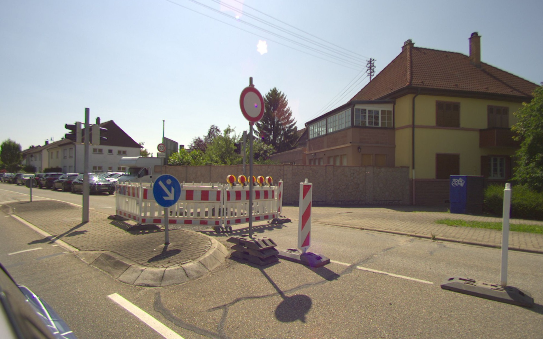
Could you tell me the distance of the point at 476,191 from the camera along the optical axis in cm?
1152

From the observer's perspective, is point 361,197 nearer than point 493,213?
No

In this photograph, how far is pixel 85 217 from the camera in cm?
810

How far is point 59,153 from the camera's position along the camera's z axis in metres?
50.5

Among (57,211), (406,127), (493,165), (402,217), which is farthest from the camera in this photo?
(493,165)

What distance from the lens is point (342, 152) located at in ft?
58.9

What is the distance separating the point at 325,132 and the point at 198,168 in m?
9.65

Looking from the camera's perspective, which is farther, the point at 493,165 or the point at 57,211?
the point at 493,165

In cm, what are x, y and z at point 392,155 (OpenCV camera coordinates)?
(782, -78, 1762)

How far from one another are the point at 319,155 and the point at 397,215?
11.6 meters

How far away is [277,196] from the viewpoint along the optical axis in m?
8.65

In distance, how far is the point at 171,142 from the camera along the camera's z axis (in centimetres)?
2222

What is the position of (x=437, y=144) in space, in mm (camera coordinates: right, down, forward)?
(10161, -1404, 16890)

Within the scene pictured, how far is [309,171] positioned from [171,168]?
924 cm

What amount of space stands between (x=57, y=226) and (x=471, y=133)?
21139 millimetres

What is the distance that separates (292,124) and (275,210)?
40072mm

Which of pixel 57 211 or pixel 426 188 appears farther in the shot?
pixel 426 188

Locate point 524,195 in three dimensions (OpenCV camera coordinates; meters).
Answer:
(9.93, 1.00, 10.90)

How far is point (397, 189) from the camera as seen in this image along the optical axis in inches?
639

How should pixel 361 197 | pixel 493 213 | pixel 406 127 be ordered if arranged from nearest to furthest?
1. pixel 493 213
2. pixel 361 197
3. pixel 406 127

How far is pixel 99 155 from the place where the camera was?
4699 centimetres

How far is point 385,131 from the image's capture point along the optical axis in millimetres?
17606

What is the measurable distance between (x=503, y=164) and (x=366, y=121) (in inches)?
384
